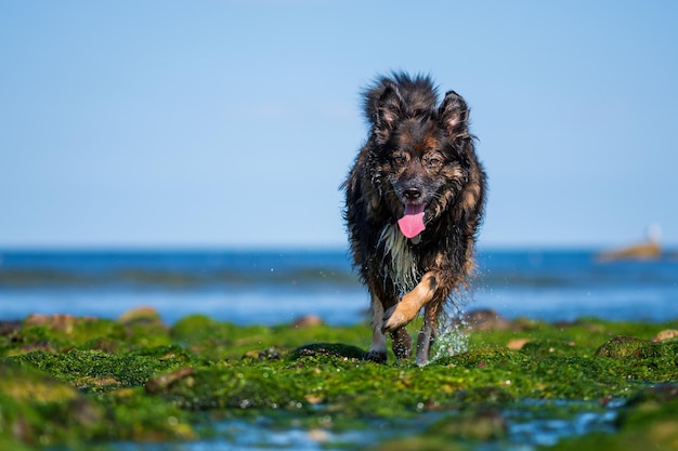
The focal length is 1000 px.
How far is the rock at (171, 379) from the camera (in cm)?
829.7
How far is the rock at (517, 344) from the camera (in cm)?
1580.5
